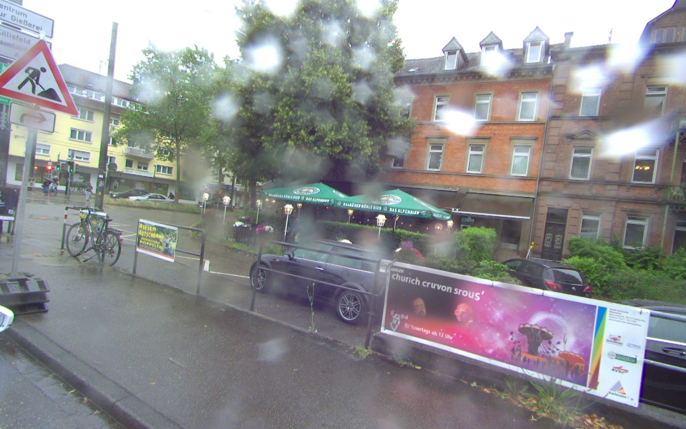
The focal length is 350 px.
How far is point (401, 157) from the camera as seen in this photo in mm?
26942

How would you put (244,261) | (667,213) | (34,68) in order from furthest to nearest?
(667,213)
(244,261)
(34,68)

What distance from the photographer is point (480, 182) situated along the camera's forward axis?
23.9 m

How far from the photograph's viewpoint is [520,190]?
74.4ft

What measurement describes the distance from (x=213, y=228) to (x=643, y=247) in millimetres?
23561

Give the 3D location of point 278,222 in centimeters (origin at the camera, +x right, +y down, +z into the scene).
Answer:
(-438, -12, 2348)

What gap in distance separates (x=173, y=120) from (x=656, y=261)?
38.7 m

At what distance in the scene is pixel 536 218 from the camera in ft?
72.6

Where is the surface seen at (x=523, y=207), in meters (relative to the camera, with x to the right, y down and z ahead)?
(10.81, -0.99, 21.29)

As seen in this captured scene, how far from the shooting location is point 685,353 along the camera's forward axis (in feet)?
13.6

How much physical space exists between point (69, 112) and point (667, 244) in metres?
25.7

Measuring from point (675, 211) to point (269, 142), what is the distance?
2218cm

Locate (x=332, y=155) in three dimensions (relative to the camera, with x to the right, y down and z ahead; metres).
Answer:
(-0.69, -3.61, 19.19)

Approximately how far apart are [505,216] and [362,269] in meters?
16.2

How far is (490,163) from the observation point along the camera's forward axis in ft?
77.5

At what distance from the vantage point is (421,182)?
2587cm

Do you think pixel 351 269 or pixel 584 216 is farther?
pixel 584 216

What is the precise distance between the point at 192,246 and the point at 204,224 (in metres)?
5.54

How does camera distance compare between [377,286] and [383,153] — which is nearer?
[377,286]

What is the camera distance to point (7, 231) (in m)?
10.00

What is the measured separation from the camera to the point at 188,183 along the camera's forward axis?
57082 millimetres

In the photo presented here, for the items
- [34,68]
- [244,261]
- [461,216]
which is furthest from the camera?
[461,216]
